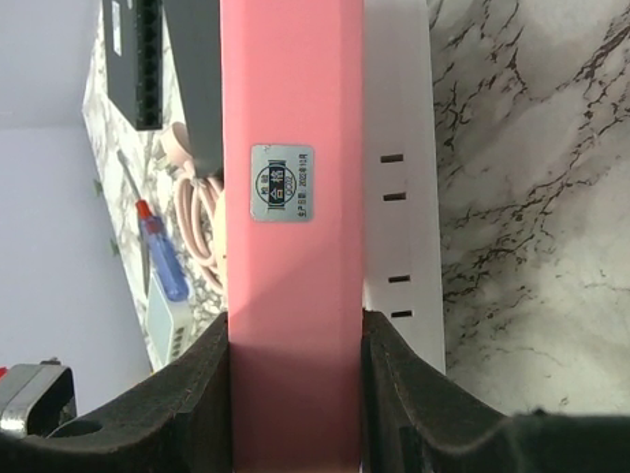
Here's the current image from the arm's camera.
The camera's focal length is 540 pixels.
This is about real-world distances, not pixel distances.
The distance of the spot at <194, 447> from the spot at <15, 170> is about 85.1 centimetres.
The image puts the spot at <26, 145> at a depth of 83.0 centimetres.
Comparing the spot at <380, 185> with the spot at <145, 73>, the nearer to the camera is the spot at <380, 185>.
